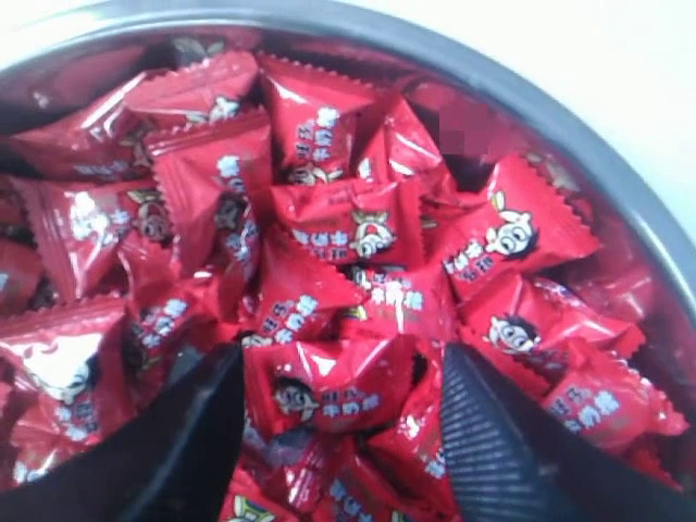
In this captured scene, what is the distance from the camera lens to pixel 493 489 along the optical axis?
8.6 centimetres

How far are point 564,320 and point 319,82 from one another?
83mm

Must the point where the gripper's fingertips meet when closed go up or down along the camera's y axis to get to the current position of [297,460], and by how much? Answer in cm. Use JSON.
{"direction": "down", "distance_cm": 2.3}

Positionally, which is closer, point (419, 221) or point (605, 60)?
point (419, 221)

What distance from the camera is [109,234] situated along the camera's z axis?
5.25 inches

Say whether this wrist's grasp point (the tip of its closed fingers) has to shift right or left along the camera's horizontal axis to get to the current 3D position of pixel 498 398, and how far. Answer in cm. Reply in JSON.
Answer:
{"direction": "right", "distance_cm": 2.6}

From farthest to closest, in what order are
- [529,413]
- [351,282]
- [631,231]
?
1. [351,282]
2. [631,231]
3. [529,413]

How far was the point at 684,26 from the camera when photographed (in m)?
0.159

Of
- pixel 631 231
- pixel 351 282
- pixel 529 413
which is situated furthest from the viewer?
pixel 351 282

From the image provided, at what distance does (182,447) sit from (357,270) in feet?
0.234

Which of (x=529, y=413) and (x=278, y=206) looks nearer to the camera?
(x=529, y=413)

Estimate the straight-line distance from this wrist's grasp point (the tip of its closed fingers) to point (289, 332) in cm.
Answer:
2.2

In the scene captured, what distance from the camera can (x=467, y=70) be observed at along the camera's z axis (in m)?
0.120

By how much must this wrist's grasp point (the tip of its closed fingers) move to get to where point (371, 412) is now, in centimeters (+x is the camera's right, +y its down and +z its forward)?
(0.7, 1.2, 1.4)

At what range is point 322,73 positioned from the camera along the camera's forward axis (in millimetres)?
128

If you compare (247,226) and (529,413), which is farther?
(247,226)

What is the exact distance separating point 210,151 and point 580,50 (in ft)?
0.365

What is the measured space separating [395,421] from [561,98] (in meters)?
0.104

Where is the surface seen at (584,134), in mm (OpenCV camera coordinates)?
(52, -23, 118)

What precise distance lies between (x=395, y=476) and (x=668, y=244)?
0.084 metres

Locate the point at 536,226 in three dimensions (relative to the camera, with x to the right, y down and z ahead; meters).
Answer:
(0.045, -0.003, 0.128)

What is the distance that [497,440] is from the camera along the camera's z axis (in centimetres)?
8.5

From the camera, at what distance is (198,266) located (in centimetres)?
12.3

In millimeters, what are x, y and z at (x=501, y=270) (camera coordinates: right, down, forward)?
(38, 8, 132)

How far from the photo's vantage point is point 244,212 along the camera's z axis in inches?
5.00

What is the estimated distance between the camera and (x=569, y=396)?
0.116 m
